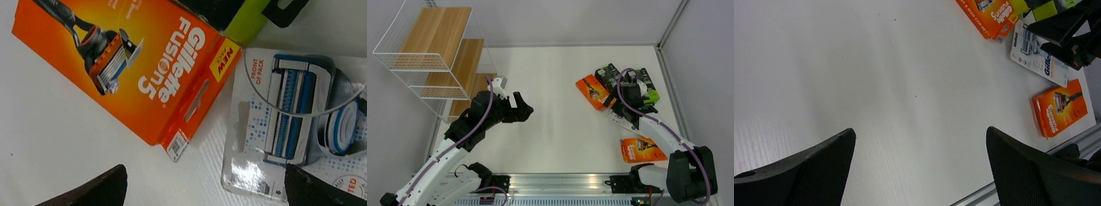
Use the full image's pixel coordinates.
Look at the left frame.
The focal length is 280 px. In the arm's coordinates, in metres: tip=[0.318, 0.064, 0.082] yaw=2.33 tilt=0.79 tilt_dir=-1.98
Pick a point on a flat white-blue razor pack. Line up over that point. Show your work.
Flat white-blue razor pack: pixel (315, 126)
Going straight down, the gripper lands at: (232, 151)
Offset right in the picture: about 0.055 m
Offset up in the picture: about 0.021 m
Picture right, in the arm's axes = (cos(yaw), sin(yaw)) = (cos(2.33), sin(2.33)) = (-0.688, 0.725)
Picture up, in the arm's axes = (-sin(yaw), cos(yaw)) = (-0.725, -0.688)
Move = offset right * picture right + offset up * picture up = 0.055 * (-0.688, 0.725) + 0.021 * (-0.725, -0.688) = (-0.053, 0.025) m
Target = tip + move = (0.318, 0.064) + (-0.053, 0.025) = (0.265, 0.089) m
Length of the move = sqrt((-0.053)^2 + 0.025^2) = 0.059 m
Lined up before the move (within 0.02 m)? 0.059 >= 0.02, so no
